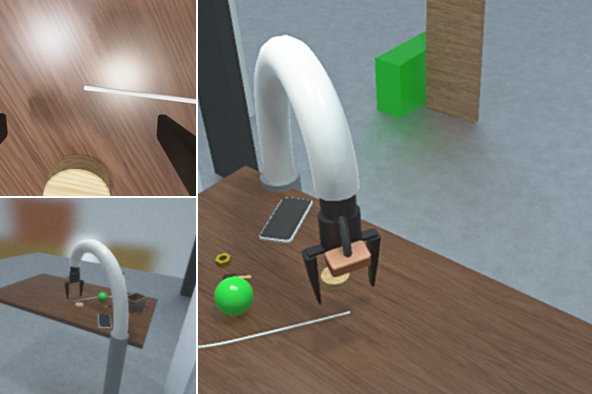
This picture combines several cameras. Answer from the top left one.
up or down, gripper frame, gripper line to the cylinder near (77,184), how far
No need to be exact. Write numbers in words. Six centimetres down.
